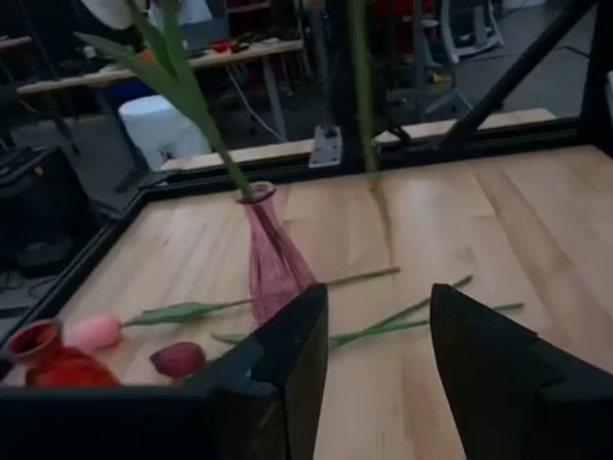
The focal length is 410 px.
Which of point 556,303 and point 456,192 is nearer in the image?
point 556,303

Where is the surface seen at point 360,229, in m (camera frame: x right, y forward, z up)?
(0.070, 0.527, 0.001)

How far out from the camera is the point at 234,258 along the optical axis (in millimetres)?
532

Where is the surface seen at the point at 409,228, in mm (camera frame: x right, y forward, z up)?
(129, 508, 2)

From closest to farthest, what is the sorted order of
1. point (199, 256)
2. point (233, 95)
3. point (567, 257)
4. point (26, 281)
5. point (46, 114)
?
point (567, 257) < point (199, 256) < point (26, 281) < point (233, 95) < point (46, 114)

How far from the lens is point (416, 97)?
9.212 feet

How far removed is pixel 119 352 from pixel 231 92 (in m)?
3.149

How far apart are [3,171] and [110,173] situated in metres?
1.016

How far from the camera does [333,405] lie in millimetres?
325

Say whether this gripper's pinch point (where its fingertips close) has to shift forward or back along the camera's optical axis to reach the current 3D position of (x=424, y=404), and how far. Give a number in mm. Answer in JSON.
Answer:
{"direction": "forward", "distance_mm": 199}

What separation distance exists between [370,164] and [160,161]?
220.9 cm

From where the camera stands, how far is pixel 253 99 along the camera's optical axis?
10.931 ft

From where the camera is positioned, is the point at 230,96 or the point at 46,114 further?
the point at 46,114

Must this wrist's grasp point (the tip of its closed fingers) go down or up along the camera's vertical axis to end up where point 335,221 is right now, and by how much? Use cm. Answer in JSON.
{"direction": "up", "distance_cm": 3.1}

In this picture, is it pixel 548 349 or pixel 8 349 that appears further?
pixel 8 349

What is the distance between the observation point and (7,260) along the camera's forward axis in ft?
7.405

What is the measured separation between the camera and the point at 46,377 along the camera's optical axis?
30.6 centimetres

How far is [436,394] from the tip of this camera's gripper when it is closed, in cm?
24.5

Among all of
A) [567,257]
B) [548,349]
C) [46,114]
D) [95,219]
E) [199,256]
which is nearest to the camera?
[548,349]

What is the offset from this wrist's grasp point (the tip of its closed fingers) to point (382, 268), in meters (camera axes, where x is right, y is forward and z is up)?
(0.064, 0.346, -0.023)

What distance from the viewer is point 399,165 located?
0.651 m

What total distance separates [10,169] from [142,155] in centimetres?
68.3

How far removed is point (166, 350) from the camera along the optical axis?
0.374 meters

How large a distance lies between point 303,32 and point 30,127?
2.593m

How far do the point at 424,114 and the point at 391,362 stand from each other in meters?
2.752

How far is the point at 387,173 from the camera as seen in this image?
644mm

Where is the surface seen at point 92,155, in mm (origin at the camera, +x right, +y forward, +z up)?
(-1755, 3592, 617)
